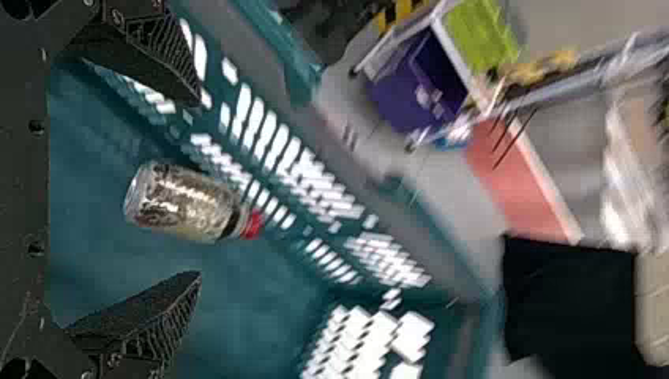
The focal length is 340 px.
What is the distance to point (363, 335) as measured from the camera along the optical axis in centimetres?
39.5

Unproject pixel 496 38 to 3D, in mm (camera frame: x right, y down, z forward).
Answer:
(679, -628, 1425)

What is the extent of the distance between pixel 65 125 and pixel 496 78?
1.79m

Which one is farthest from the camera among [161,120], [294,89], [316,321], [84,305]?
[316,321]

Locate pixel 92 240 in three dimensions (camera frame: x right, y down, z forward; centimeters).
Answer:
(-23.2, 5.0, 32.4)

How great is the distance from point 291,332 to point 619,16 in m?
1.86

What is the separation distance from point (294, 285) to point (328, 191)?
210 mm

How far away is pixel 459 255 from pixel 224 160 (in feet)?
0.80

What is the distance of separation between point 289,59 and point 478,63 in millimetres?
1569

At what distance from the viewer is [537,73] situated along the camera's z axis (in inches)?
66.92

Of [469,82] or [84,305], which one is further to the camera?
[469,82]

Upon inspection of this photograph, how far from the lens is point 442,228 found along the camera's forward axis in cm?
27.8

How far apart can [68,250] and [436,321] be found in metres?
0.35

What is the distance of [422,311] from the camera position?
360 millimetres

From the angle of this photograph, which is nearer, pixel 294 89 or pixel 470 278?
pixel 294 89

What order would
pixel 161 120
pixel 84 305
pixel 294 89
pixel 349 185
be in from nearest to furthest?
1. pixel 294 89
2. pixel 349 185
3. pixel 84 305
4. pixel 161 120

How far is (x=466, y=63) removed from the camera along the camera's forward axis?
1570 millimetres

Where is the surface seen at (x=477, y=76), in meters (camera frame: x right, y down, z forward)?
(0.676, -0.529, 1.613)

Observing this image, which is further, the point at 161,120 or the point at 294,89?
the point at 161,120

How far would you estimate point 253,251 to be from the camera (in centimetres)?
43.1

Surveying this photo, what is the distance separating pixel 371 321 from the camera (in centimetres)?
40.4

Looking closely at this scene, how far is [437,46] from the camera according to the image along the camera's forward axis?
168.2 centimetres

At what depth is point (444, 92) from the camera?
1721 millimetres
